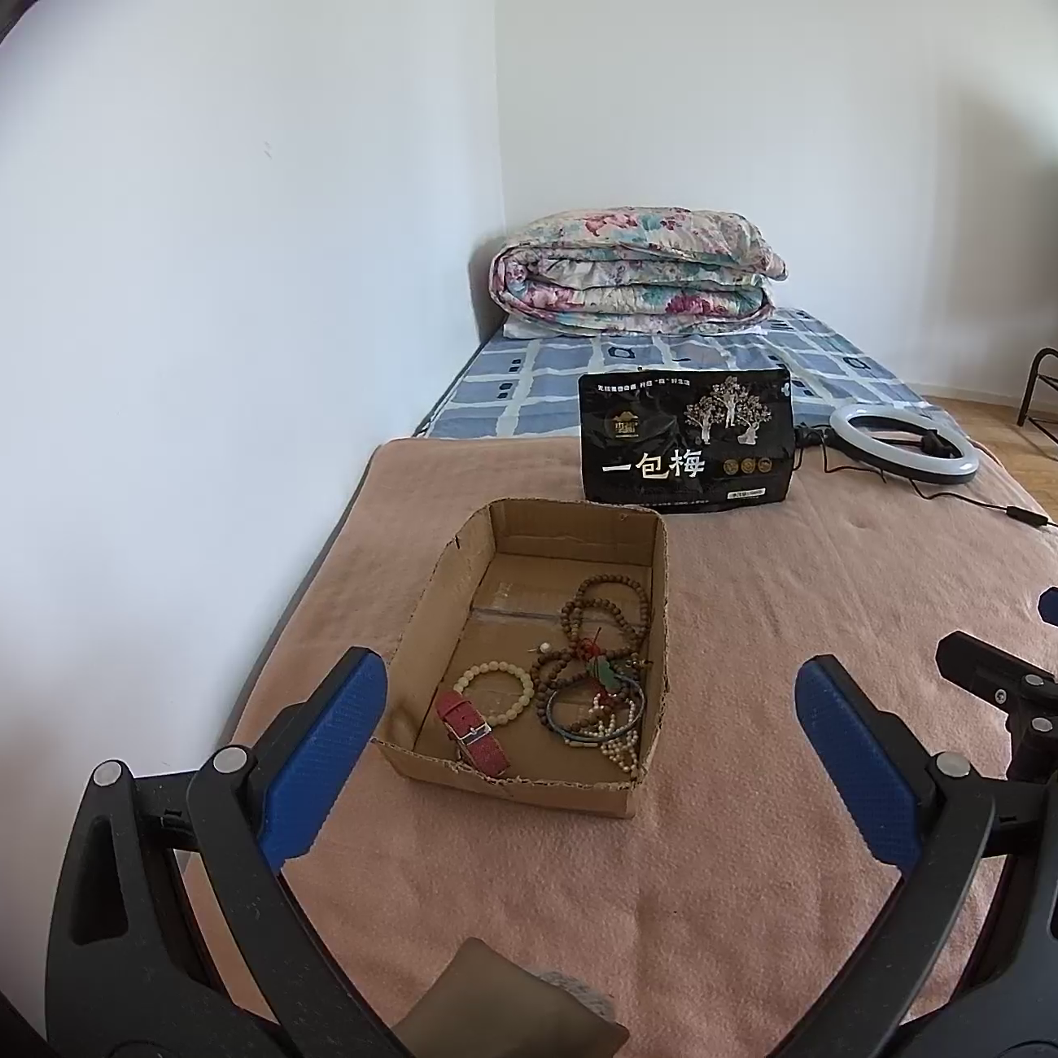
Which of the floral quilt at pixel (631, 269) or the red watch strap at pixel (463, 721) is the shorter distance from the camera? The red watch strap.
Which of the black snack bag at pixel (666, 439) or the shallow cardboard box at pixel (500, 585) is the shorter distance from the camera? The shallow cardboard box.
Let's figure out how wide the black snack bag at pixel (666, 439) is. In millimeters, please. 151 mm.
